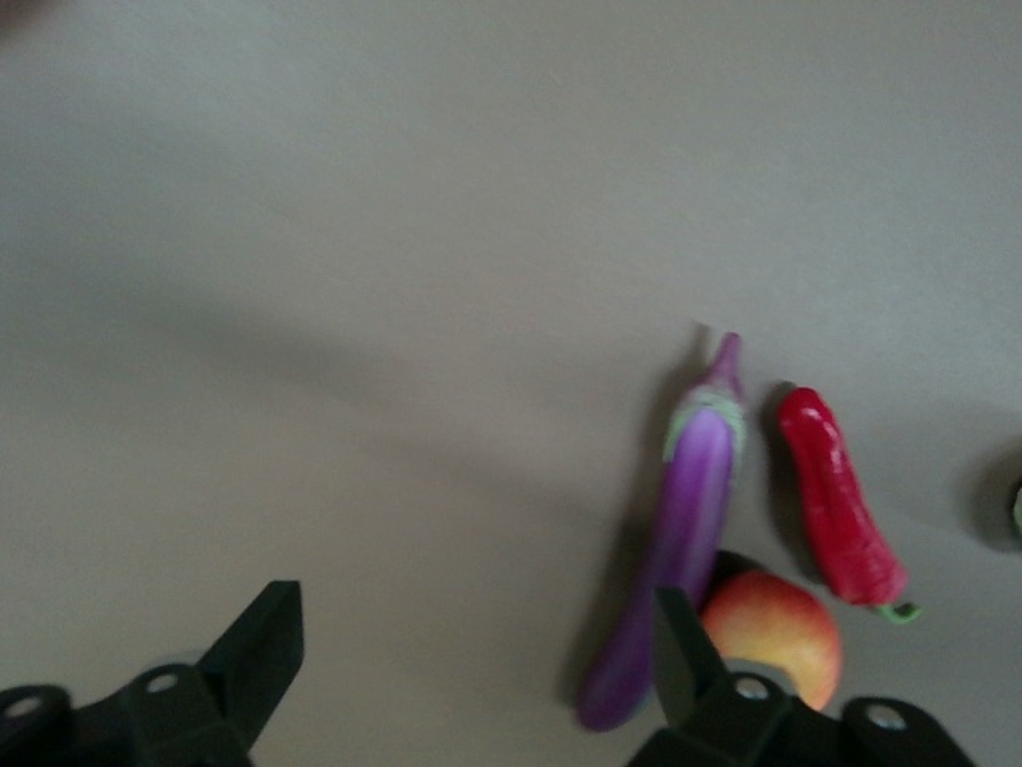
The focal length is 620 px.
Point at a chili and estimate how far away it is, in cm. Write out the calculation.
Position in the image: (834, 504)
Edge pixels: (802, 519), (862, 491)
Size in pixels = √((862 - 802)² + (519 - 491)²) = 66 px
Actual size ≈ 3.3 cm
Distance = focal length · actual size / size in pixels = 620 · 3.3 / 66 = 31.0 cm
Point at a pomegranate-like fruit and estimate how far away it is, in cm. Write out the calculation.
Position in the image: (773, 641)
Edge pixels: (710, 594), (842, 667)
Size in pixels = √((842 - 710)² + (667 - 594)²) = 151 px
Actual size ≈ 7.5 cm
Distance = focal length · actual size / size in pixels = 620 · 7.5 / 151 = 30.8 cm
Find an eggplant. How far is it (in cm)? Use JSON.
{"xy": [695, 545], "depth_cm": 32.2}
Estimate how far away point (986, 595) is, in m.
0.382
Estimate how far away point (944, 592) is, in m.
0.380
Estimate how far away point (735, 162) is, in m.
0.306
